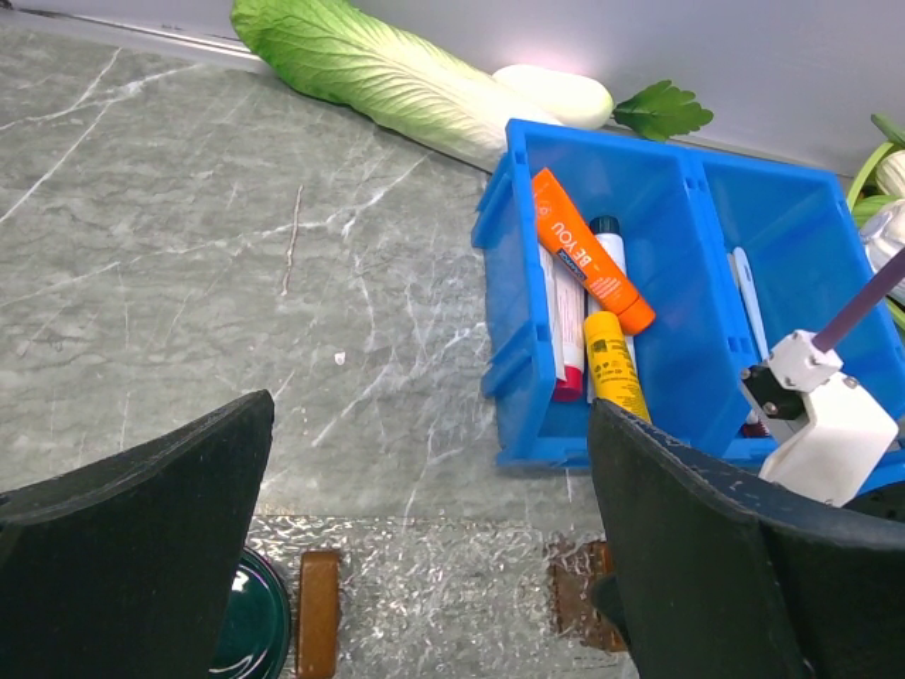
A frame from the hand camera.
> Find: distance between gripper tips and the two-part blue bin located at (686, 205). Round it.
About 35 centimetres.
> Horizontally speaking, is the small orange tube located at (563, 232) right of the tool tip?
Yes.
> How far in front of the end effector tip, along its axis, is the small orange tube located at (563, 232)? Round it.
About 27 centimetres.
